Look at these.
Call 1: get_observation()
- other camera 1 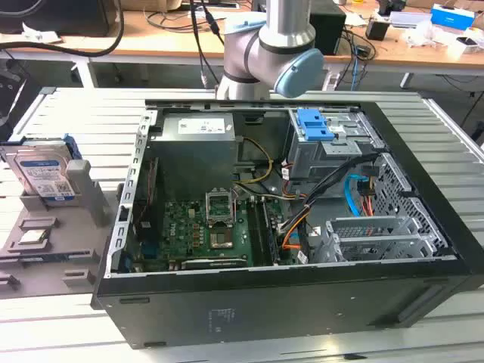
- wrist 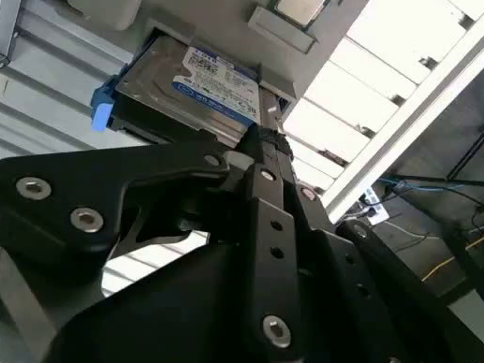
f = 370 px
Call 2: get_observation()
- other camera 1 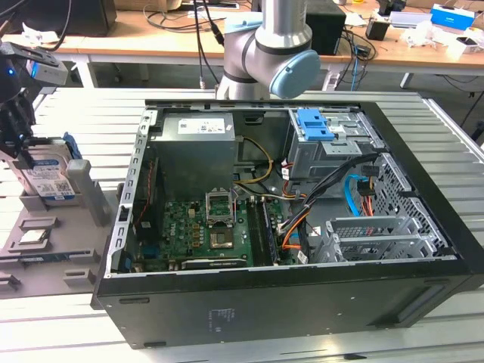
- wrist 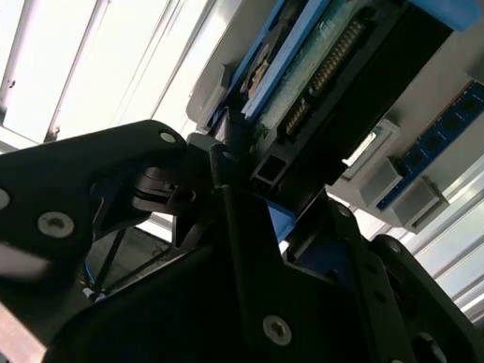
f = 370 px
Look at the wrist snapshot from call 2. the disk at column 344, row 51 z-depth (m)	0.10
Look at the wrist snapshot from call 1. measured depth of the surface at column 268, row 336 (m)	0.06
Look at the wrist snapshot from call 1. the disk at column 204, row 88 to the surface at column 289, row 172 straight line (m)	0.11
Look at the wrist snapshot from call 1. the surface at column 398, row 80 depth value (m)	0.33
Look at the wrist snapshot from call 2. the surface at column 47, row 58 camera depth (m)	0.25
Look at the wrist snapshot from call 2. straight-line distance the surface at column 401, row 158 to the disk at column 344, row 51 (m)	0.20
